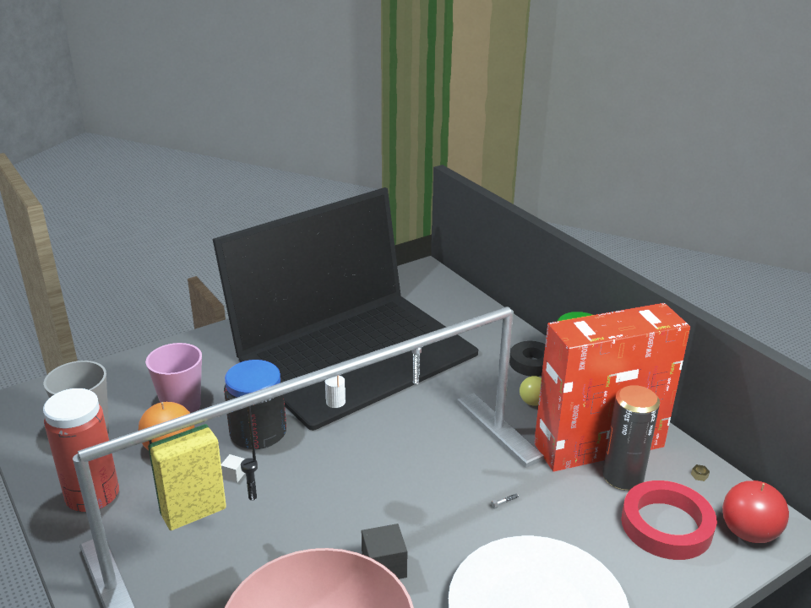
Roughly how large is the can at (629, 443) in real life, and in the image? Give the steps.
Actual span ≈ 13.9 cm
Edge pixels: (621, 489), (640, 386)
Span in the image = √((640 - 621)² + (489 - 386)²) = 105 px
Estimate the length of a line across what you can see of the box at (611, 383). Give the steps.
Actual span ≈ 20.6 cm
Edge pixels: (603, 459), (620, 310)
Span in the image = √((620 - 603)² + (459 - 310)²) = 150 px
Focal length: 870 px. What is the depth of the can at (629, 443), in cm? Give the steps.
Distance from the camera = focal length × actual span / span in the image = 870 × 13.9 / 105 = 115.2 cm
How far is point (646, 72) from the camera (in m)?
3.402
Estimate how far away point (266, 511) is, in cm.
107.4
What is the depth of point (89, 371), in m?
1.182
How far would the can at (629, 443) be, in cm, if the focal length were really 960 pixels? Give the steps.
Distance from the camera = focal length × actual span / span in the image = 960 × 13.9 / 105 = 127.1 cm
